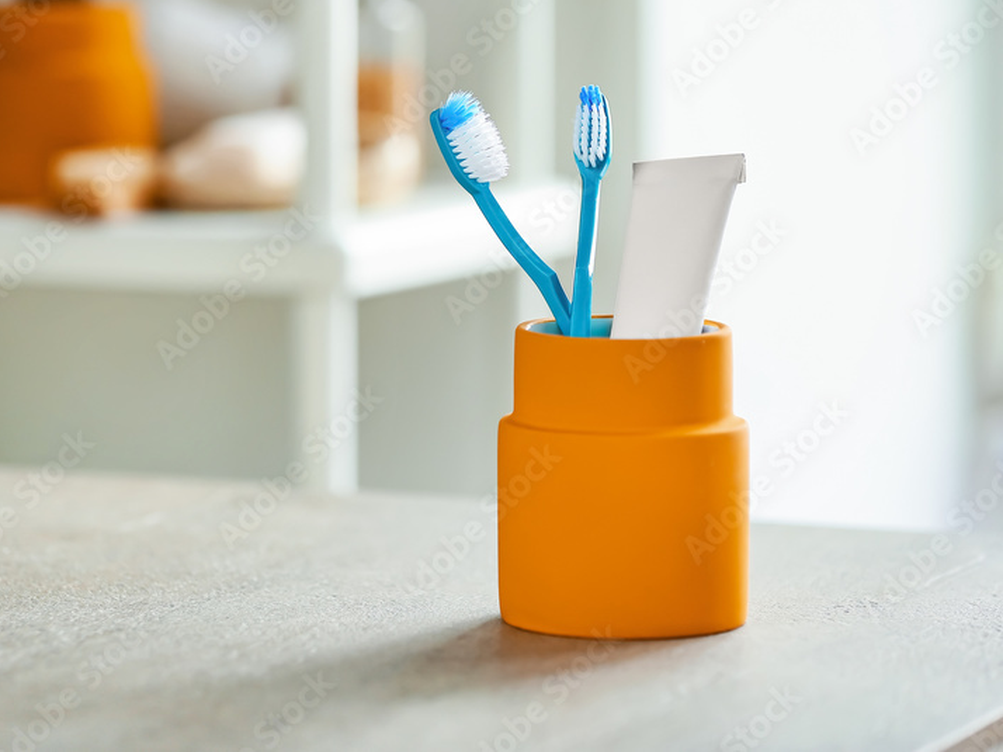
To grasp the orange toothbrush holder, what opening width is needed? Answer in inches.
3.3 inches
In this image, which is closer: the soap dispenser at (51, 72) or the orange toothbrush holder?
the orange toothbrush holder
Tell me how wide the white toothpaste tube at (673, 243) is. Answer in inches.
1.3 inches
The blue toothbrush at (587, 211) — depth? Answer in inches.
32.2 inches
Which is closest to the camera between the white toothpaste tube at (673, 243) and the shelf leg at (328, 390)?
the white toothpaste tube
